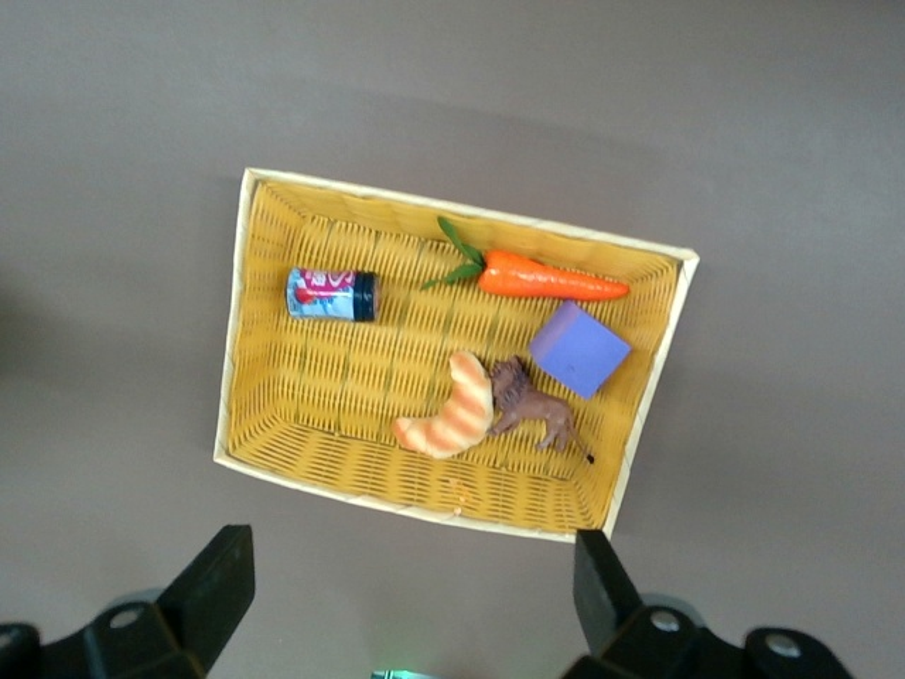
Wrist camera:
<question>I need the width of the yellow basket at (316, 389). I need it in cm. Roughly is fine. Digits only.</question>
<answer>38</answer>
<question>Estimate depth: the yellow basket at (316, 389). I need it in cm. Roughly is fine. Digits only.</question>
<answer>56</answer>
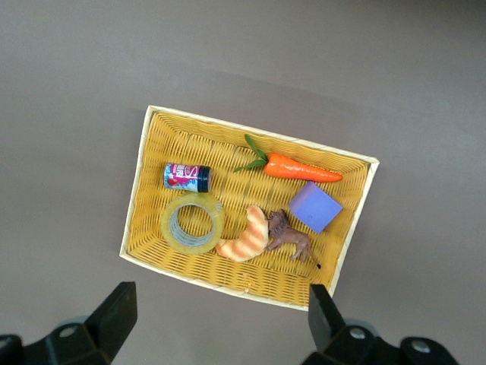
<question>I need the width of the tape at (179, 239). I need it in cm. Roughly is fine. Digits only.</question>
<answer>11</answer>
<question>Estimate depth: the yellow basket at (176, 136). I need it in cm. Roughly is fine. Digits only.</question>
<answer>54</answer>
